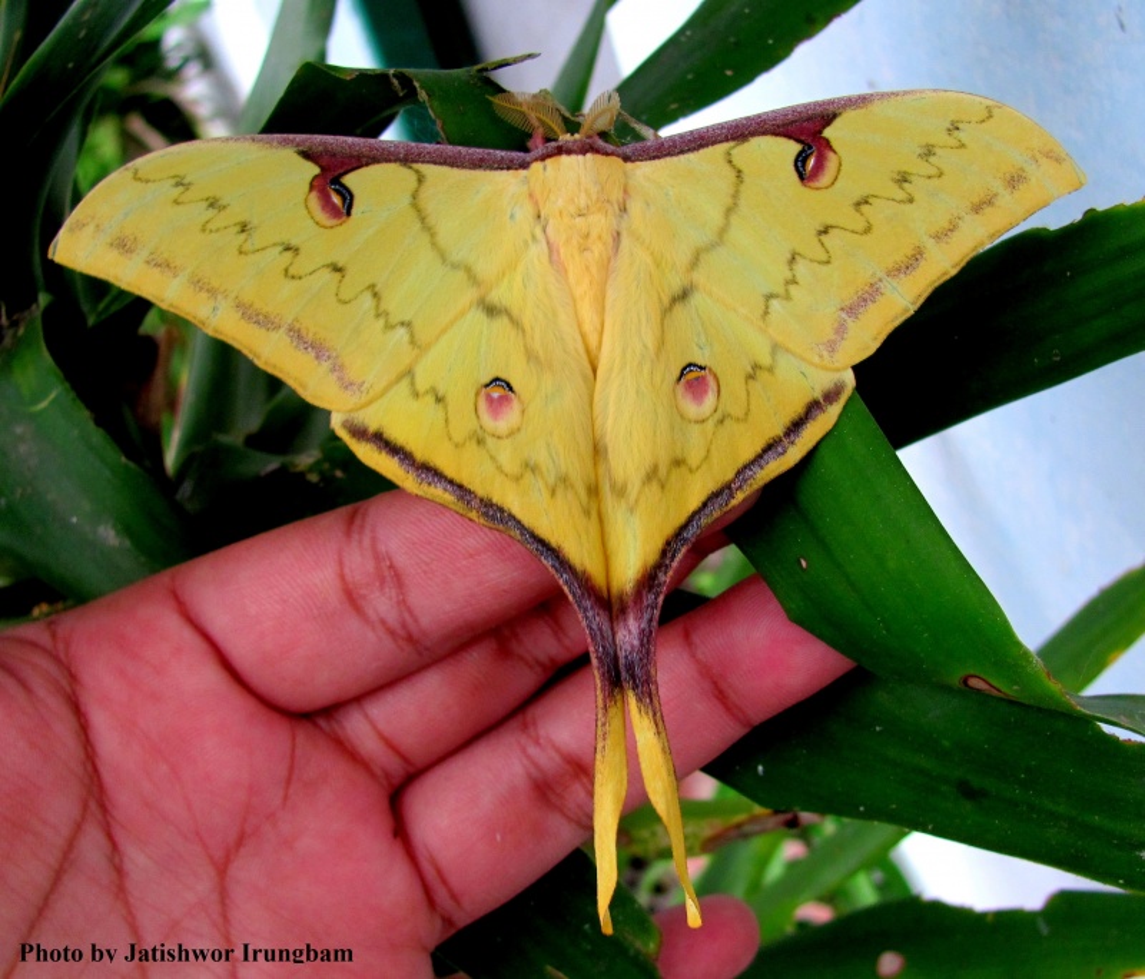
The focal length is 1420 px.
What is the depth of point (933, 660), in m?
0.164
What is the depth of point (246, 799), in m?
0.206
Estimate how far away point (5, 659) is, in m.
0.200
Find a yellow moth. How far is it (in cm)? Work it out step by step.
Position in the image: (581, 321)
Opposite edges: (66, 264), (1075, 185)
Apparent span = √((1075 − 66)² + (264 − 185)²) = 1012 px
Actual span ≈ 12.6 cm
Distance = focal length × actual span ÷ apparent span = 1420 × 12.6 ÷ 1012 = 17.7 cm
